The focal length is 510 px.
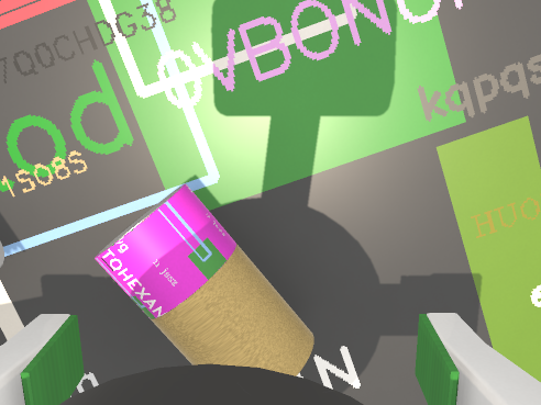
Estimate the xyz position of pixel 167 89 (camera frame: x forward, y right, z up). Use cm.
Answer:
(15.6, -3.1, 3.4)

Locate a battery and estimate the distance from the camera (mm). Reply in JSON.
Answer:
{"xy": [205, 289], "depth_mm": 137}

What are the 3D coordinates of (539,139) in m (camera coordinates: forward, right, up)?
(0.157, 0.083, 0.019)

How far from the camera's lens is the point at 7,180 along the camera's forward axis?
164 mm

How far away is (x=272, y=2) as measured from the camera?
15.0 centimetres

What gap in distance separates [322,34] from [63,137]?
3.36 inches

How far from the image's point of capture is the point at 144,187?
16.3cm

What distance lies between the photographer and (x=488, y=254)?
166 millimetres

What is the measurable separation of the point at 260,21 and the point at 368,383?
0.125m

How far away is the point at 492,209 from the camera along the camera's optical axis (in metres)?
0.162

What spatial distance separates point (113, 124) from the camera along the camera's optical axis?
159mm

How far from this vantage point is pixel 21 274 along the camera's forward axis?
0.171 m

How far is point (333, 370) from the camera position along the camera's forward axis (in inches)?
6.95
